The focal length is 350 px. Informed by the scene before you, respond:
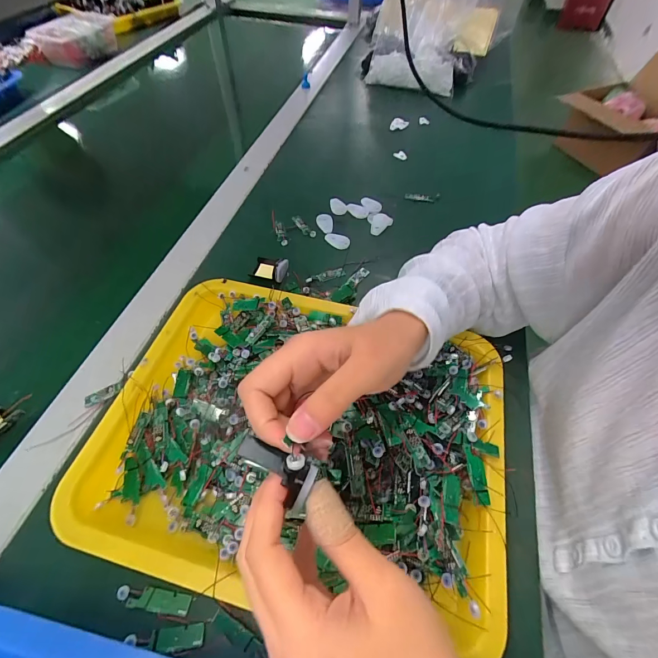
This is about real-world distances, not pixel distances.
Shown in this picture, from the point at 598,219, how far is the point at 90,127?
1271mm

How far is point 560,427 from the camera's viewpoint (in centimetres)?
27.7

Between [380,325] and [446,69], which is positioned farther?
[446,69]

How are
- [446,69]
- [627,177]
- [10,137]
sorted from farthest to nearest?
[10,137] > [446,69] > [627,177]

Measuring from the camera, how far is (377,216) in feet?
1.64

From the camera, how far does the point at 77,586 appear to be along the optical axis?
0.25 m

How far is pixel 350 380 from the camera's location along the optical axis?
17.2 cm

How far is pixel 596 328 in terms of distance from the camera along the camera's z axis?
0.858 ft

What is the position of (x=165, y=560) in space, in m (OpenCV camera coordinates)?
(-0.113, 0.160, 0.239)

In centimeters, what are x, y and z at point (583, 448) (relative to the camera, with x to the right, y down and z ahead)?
(18.4, 8.6, 25.0)

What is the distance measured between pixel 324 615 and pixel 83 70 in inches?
46.61

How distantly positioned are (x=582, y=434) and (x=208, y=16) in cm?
155.7

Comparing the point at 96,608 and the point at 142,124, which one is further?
the point at 142,124

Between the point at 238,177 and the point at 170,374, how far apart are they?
1.196ft

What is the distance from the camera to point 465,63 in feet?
2.40

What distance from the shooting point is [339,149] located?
2.092 feet

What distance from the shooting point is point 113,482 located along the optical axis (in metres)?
0.29

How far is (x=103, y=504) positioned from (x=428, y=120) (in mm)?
750

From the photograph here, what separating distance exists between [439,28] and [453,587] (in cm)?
90.5

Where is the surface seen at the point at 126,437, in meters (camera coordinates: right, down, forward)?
(-0.176, 0.095, 0.303)

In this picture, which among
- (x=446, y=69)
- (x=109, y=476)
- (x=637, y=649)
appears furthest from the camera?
(x=446, y=69)

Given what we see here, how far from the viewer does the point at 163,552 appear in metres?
0.24
